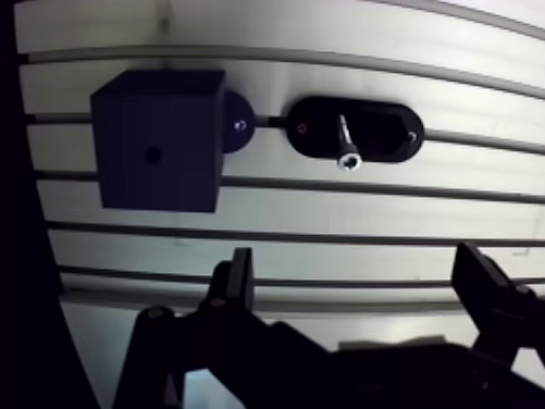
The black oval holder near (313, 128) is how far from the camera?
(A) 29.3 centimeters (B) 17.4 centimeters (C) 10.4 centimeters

(A)

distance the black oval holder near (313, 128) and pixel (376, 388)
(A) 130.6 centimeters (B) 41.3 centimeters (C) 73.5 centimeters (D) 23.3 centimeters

(D)

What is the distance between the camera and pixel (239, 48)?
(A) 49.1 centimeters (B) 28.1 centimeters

(B)

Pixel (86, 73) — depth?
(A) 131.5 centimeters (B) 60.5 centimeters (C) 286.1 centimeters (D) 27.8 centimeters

(D)

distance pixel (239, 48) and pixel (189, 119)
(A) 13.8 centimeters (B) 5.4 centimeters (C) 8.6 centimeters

(C)

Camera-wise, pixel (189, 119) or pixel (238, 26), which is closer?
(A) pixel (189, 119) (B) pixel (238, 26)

(A)

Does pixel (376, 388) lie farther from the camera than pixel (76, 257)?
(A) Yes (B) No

(B)

